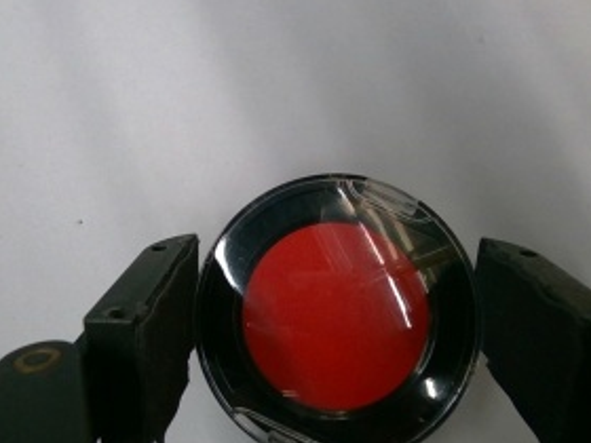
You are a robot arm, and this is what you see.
distance from camera to point 138,296? -> 70 mm, roughly.
distance from camera to the round case located at 336,317? -> 82 mm, roughly.
distance from camera to point 494,155? -> 131 mm, roughly.
distance from camera to point 326,256? -> 84 mm, roughly.
distance from camera to point 169,271? -> 79 mm, roughly.
distance from camera to point 414,340? -> 83 mm, roughly.
Tell me whether point 368,271 is closer to the camera than point 22,336. Return a boolean. -> True
